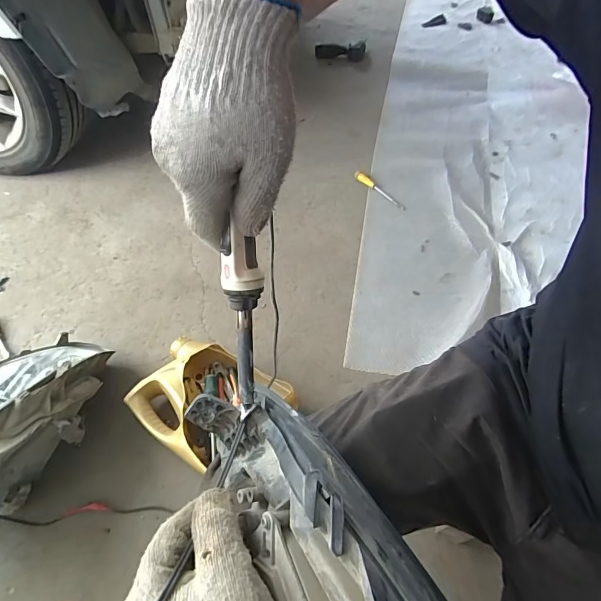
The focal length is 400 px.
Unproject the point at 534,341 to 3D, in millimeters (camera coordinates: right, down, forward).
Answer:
(231, 41, 397)

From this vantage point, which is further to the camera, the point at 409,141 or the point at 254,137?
the point at 409,141

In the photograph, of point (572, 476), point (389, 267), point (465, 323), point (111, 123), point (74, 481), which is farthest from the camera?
point (111, 123)

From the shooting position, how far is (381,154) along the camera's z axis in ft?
4.27

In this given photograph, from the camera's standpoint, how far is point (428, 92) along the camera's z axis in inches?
58.52

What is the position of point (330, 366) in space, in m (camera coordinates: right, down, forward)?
(0.064, 0.141, 0.864)

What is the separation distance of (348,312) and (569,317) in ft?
2.03

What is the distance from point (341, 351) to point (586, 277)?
0.61 m

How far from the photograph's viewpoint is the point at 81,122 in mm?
1225

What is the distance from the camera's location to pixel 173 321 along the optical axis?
0.96 metres

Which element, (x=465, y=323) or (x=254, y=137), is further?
(x=465, y=323)

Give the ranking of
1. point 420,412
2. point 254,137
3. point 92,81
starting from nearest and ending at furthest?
1. point 254,137
2. point 420,412
3. point 92,81

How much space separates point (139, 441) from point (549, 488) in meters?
0.68

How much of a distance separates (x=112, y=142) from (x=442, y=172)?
1.07 m

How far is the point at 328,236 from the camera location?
1083mm

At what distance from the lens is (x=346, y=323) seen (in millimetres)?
921

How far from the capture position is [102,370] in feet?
2.79

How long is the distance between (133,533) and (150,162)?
3.569 ft

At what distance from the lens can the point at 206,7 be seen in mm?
201

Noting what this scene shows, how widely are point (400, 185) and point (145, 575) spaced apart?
1163mm

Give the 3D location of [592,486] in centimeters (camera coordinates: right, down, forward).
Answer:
(23.1, 14.8, 31.8)

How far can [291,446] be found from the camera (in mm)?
275

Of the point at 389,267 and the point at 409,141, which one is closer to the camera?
the point at 389,267
